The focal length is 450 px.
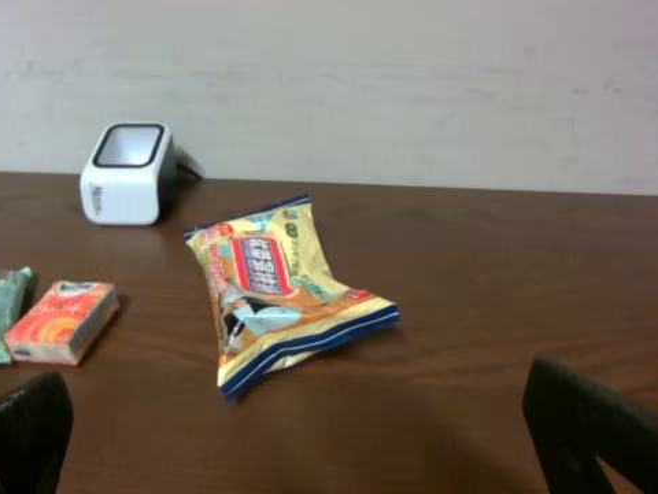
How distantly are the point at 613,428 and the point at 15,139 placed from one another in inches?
29.01

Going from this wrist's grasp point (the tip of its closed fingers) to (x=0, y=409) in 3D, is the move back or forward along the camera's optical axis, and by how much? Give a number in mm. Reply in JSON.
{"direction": "back", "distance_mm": 24}

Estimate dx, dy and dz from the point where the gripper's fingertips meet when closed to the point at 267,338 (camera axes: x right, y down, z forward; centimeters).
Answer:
(-3.2, 2.6, 19.8)

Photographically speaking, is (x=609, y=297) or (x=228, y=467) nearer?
(x=228, y=467)

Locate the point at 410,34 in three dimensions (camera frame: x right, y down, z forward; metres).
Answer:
(0.092, -0.243, 0.517)

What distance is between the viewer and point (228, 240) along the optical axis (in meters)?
0.385

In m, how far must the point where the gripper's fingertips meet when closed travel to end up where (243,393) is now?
0.219

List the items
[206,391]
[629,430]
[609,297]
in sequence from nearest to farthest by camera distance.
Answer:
[629,430] < [206,391] < [609,297]

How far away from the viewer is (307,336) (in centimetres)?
29.7

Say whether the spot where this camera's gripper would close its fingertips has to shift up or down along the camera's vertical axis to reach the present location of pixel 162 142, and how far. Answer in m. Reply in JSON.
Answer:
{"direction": "up", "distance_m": 0.158}

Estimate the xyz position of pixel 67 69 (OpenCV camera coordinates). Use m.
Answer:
(-0.337, -0.230, 0.542)

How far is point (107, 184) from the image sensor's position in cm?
46.3

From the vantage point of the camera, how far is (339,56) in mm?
530

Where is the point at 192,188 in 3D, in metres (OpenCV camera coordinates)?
(-0.184, -0.078, 0.583)

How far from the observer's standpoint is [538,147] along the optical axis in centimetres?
58.1

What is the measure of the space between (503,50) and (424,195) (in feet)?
0.615

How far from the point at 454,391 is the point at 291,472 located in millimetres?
124

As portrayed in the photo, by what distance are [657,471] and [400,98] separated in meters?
0.533

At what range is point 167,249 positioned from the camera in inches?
17.79

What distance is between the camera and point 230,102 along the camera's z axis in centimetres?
56.0

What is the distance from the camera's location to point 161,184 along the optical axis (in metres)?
0.492

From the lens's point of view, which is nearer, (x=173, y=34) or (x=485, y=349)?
(x=485, y=349)

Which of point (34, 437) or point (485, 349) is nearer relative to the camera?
point (34, 437)

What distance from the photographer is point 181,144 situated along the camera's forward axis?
0.590 metres

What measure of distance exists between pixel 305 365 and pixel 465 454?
11.7 cm

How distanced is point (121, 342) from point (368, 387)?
0.191 metres

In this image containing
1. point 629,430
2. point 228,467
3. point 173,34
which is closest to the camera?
point 629,430
